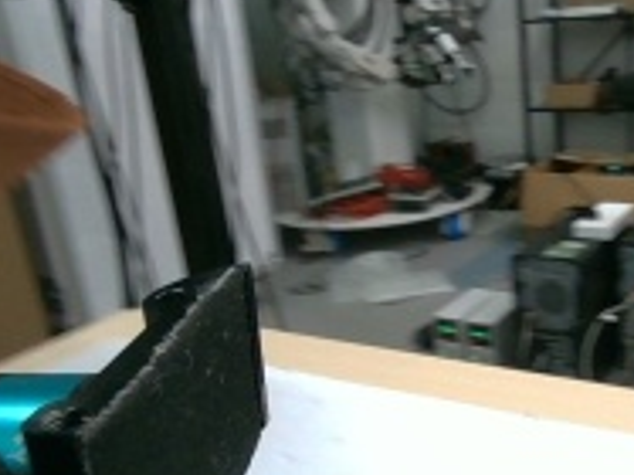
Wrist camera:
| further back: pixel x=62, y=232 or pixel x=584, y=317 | pixel x=62, y=232 |
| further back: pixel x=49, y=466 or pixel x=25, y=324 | pixel x=25, y=324 |
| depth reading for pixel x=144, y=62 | 1.49 m |
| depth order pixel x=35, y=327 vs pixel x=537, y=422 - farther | pixel x=35, y=327 |
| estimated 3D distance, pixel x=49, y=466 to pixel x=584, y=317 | 1.66 m |
